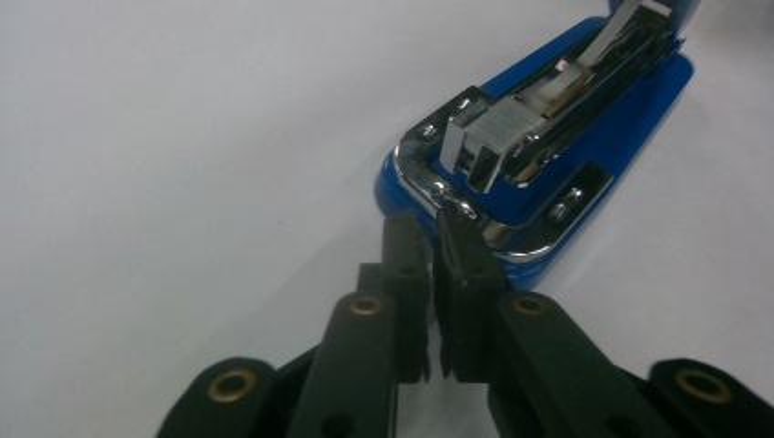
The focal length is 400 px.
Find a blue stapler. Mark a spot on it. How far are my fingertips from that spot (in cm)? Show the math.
Where the fingertips would meet: at (423, 241), depth ≈ 11.2 cm
Blue stapler: at (517, 157), depth ≈ 9.5 cm
Ahead = object depth - fingertip depth = 9.5 - 11.2 = -1.7 cm
Right of the fingertips ≈ 2.1 cm
Down from the fingertips ≈ -2.1 cm
Straight-line distance = √(ahead² + right² + down²) = √((-1.7)² + 2.1² + (-2.1)²) = 3.4 cm
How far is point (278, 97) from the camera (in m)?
0.141
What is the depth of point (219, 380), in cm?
5.5
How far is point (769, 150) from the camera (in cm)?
14.6
